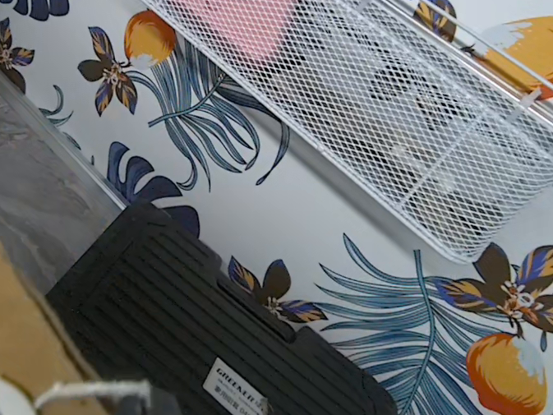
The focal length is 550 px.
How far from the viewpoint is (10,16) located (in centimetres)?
75.9

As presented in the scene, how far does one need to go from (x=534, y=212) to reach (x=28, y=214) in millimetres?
541

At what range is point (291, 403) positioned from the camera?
607 millimetres

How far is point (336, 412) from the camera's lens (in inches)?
25.02

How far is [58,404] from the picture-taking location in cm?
10.7

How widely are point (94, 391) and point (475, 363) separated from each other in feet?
2.009

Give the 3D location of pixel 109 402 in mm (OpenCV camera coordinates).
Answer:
(-33, 35, 109)

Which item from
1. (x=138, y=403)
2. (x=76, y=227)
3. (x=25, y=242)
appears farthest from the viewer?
(x=76, y=227)

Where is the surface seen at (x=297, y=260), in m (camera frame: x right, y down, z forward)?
(0.017, 0.056, 0.709)

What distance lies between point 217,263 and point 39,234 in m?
0.218

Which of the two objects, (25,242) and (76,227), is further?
(76,227)

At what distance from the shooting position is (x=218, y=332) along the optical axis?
0.609 meters

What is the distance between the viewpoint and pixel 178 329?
0.579m

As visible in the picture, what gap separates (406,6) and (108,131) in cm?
43.2

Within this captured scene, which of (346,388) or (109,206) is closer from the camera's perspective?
(346,388)

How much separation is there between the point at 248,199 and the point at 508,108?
1.009 ft

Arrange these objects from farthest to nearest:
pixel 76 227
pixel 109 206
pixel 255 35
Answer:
1. pixel 109 206
2. pixel 76 227
3. pixel 255 35

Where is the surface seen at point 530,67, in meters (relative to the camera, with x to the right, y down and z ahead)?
(0.212, -0.117, 0.527)

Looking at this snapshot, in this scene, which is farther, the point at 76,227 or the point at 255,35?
the point at 76,227

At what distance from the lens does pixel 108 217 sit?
721 millimetres

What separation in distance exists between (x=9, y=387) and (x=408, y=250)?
1.877ft

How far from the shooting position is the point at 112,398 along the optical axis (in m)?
0.108

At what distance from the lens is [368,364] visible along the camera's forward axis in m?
0.723
